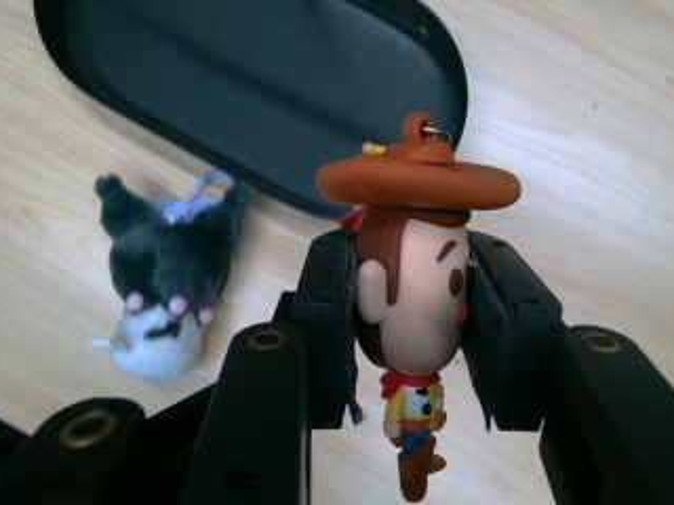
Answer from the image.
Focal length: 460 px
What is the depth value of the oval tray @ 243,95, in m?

About 0.320 m

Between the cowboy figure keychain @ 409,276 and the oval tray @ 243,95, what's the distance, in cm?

About 26.9 cm

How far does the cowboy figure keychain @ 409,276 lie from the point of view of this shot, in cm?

About 8.9 cm

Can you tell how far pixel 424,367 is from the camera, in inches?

About 3.6 in

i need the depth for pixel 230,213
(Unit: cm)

About 29.3 cm

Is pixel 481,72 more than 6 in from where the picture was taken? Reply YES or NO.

YES

